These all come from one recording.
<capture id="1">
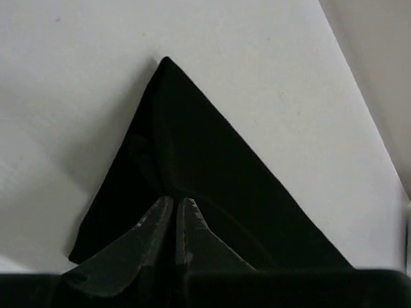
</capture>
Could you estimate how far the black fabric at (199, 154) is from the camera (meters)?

Approximately 0.29 m.

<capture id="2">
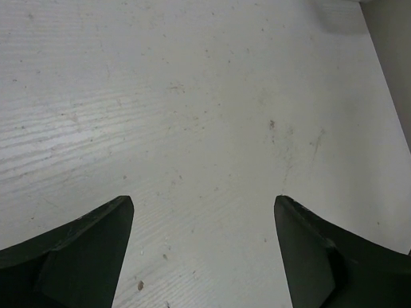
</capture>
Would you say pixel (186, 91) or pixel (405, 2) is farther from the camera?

Pixel (405, 2) is further.

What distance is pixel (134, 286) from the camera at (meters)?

I'd estimate 0.19 m.

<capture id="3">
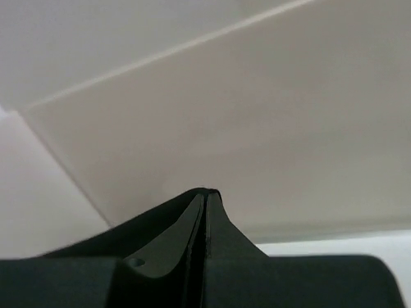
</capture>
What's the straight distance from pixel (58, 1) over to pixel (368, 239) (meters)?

Approximately 0.81 m.

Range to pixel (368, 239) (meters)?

Pixel (368, 239) sits about 0.71 m away.

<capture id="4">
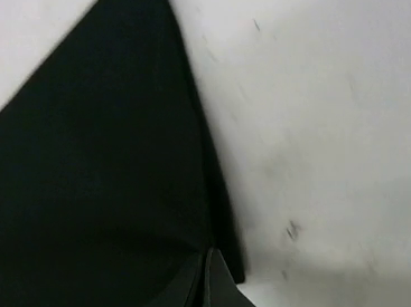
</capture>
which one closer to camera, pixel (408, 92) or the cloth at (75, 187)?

That would be pixel (408, 92).

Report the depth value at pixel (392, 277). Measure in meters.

About 0.14 m from the camera.

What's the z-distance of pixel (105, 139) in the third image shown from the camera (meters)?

Depth: 0.81 m.

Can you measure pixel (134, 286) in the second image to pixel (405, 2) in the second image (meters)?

About 0.66 m, straight-line.

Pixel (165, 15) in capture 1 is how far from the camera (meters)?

Pixel (165, 15) in capture 1 sits about 0.29 m away.

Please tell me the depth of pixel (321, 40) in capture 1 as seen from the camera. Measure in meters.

The depth is 0.54 m.

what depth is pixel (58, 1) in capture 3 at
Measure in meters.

Looks like 0.61 m.

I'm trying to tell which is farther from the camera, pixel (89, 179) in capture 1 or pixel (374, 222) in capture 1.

pixel (374, 222) in capture 1

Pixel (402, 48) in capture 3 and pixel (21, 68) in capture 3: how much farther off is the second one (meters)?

My estimate is 0.26 m.

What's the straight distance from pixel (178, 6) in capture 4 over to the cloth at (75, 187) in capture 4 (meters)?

Approximately 0.12 m.

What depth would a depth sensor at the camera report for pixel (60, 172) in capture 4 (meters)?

0.26 m.

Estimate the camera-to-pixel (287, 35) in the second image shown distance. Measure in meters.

I'd say 0.37 m.

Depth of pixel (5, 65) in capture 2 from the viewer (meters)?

0.17 m or so.

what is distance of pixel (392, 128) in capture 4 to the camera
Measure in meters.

Roughly 0.14 m.

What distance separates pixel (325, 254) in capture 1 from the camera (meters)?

That's 0.44 m.

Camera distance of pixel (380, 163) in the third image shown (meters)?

Depth: 0.62 m.

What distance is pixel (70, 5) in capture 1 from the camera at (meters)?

Maybe 0.22 m.

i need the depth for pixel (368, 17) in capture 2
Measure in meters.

0.61 m or so.

